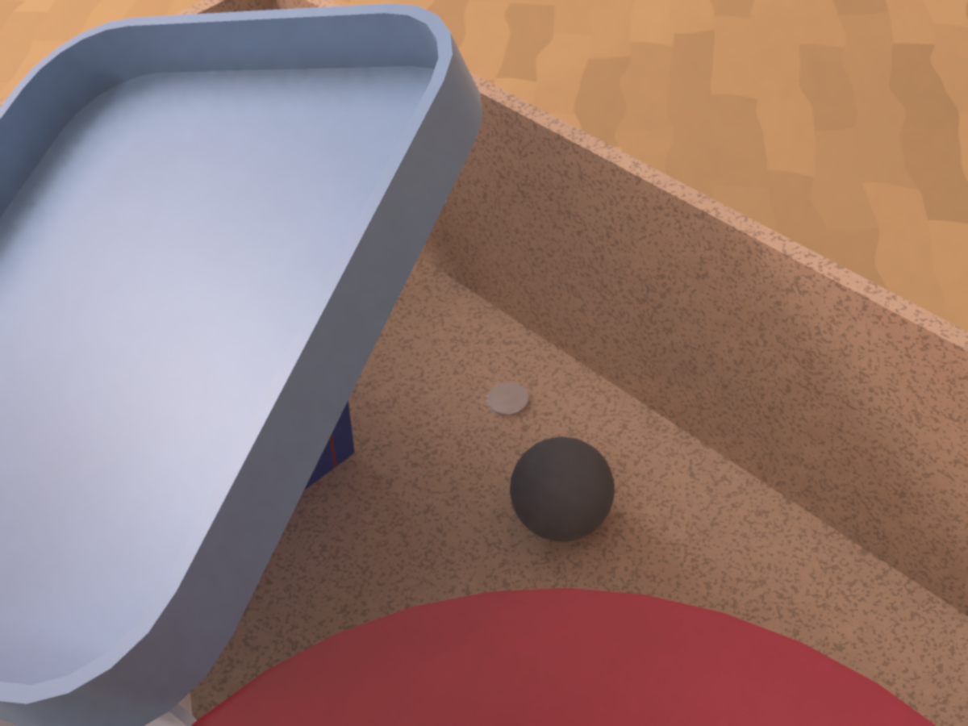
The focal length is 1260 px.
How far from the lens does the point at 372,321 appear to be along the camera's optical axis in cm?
36.8

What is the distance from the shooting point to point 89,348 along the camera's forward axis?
413mm

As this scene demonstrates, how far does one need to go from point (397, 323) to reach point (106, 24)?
17.9 centimetres

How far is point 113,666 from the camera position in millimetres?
300

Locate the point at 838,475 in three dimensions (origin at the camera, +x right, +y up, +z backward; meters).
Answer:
(0.130, -0.041, -0.461)

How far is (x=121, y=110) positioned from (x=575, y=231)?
7.28 inches

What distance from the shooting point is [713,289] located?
45.5 cm

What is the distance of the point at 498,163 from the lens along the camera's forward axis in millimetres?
512

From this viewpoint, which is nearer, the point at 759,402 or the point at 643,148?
the point at 759,402

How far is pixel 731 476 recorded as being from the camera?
1.645 ft

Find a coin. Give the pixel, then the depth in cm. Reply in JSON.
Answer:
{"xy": [507, 399], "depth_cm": 53.6}

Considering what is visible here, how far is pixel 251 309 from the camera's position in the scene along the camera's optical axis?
0.40 metres

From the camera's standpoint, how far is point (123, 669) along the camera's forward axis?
0.30m

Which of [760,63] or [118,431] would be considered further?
[760,63]

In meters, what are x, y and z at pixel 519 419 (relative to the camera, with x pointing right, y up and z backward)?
(0.015, -0.024, -0.530)

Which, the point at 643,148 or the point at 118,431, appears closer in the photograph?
the point at 118,431

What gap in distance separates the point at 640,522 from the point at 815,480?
0.225 feet

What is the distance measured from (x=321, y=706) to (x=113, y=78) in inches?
11.33
